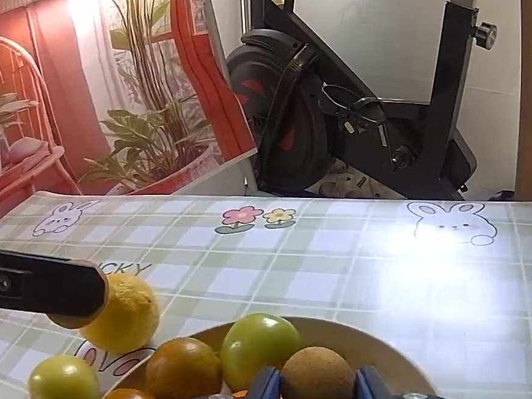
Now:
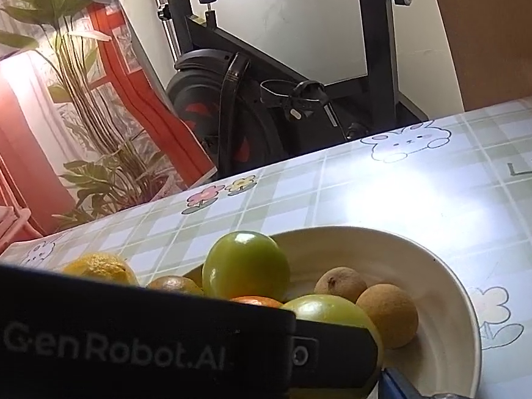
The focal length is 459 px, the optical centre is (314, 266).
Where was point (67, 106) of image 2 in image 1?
[125, 54]
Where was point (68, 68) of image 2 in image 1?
[134, 16]
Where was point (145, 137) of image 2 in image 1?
[195, 102]
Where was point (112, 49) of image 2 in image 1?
[183, 6]
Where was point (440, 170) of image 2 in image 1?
[475, 277]
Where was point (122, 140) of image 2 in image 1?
[171, 99]
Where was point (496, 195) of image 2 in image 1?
[520, 329]
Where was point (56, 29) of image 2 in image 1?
out of view
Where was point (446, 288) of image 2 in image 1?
out of view
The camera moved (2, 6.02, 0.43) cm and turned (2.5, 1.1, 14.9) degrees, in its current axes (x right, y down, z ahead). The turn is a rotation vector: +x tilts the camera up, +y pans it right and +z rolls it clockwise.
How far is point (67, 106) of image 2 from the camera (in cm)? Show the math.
Match in image 1: (125, 54)
Lens distortion: too large to triangulate
Depth: about 95.6 cm
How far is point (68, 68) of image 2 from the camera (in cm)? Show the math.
Match in image 1: (134, 16)
Lens distortion: too large to triangulate
Depth: about 92.9 cm
